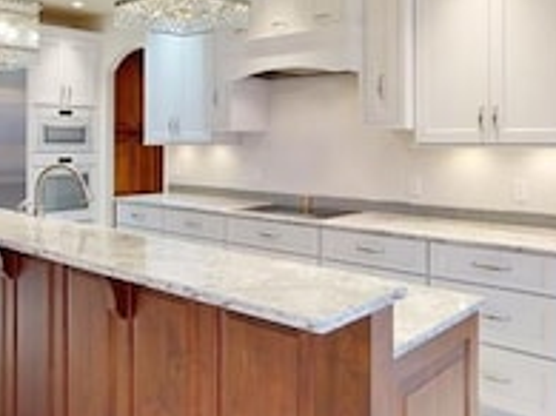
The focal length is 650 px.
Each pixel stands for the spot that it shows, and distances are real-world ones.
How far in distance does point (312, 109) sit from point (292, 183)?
569 millimetres

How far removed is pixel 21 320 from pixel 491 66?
266 cm

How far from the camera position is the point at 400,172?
4246mm

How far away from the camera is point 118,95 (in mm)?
6820

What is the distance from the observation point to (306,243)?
13.1 ft

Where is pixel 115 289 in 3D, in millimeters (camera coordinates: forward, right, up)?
(2086, -535, -246)

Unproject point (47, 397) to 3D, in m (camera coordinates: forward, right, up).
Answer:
(2.49, -0.89, -0.70)

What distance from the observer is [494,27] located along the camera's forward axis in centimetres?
347

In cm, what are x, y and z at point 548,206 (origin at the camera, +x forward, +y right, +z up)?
(371, 145, 4)

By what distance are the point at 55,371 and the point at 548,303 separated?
2.20 meters

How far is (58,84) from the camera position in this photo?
596cm

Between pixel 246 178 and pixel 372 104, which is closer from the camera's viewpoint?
pixel 372 104

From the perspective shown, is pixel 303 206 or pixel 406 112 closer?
pixel 406 112

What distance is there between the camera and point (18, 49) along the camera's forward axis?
3.51m

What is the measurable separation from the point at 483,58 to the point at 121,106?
4.41 metres

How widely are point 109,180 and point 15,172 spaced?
3.69 feet

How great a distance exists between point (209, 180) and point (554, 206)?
8.78ft

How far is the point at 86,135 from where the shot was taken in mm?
6277

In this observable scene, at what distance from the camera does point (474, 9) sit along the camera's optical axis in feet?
11.5

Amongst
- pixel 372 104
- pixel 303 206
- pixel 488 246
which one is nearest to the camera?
pixel 488 246

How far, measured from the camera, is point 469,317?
80.7 inches

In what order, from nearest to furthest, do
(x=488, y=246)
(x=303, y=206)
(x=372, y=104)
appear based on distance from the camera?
(x=488, y=246), (x=372, y=104), (x=303, y=206)

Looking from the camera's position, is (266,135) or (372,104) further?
(266,135)
